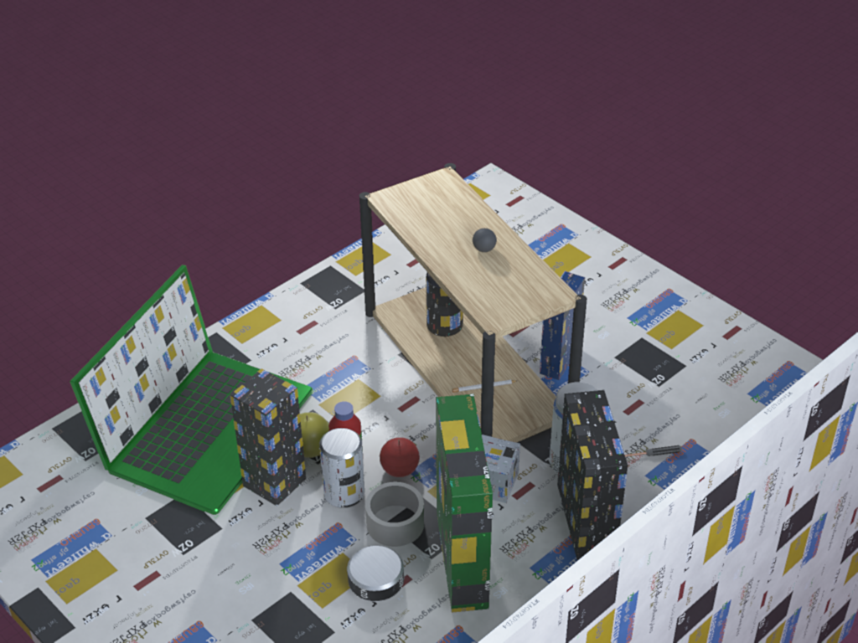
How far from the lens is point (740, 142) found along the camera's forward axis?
13.443 feet

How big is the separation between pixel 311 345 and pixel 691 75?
7.270 ft

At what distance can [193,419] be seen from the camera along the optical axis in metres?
2.408

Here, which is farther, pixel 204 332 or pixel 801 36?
pixel 801 36

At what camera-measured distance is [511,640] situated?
5.541 ft

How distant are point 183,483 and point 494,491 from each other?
19.77 inches

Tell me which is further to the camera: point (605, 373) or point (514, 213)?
point (514, 213)

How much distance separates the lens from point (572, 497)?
2.180 m

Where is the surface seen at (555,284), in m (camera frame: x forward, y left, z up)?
(2.263, -0.200, 0.059)

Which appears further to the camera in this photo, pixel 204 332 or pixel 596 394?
pixel 204 332

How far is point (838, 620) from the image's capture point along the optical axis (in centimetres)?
273.2

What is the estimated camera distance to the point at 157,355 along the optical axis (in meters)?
2.387

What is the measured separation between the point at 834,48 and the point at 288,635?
10.137 ft

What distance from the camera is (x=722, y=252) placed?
146.87 inches

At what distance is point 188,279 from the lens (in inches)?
95.61

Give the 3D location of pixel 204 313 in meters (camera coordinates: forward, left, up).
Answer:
(3.568, 0.560, 0.020)

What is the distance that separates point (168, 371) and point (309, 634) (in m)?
0.565

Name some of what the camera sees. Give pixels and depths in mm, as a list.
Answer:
- can (342, 467): 2207 mm
